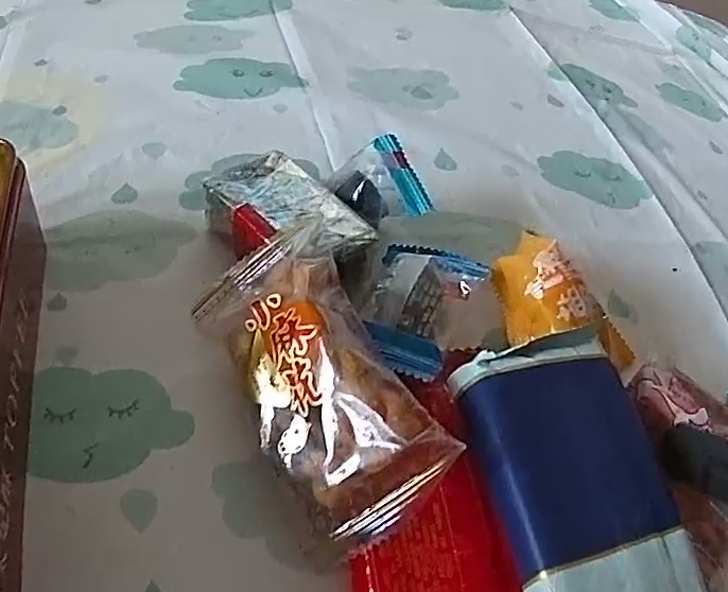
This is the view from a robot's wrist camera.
The point at (353, 516) from the point at (396, 573), distance in centimeters? Format: JSON
Answer:
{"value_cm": 2.0}
The point at (308, 111) from the point at (91, 124), distance in centimeters? Format: JSON
Answer:
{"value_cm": 10.7}
The point at (657, 37) from the point at (416, 202), distance in centimeters? Format: JSON
Answer:
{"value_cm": 43.6}
Is the gap between the camera and the point at (657, 37) smaller than 100 cm? Format: JSON
Answer:
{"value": true}
Between the point at (466, 373) and the point at (91, 124), which is further from where the shot was taken? Format: JSON
Answer:
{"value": "point at (91, 124)"}
Where along the depth axis is the point at (353, 516), counting from the camera in centimeters? Format: JSON
Answer:
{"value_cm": 17.1}
Looking at this photo, is the point at (416, 202) or the point at (396, 573) farther from where the picture was taken? Format: JSON
Answer:
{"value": "point at (416, 202)"}
Could you estimate how far the point at (308, 111) is from the camera in centimeters? Format: JSON
Answer:
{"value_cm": 32.5}
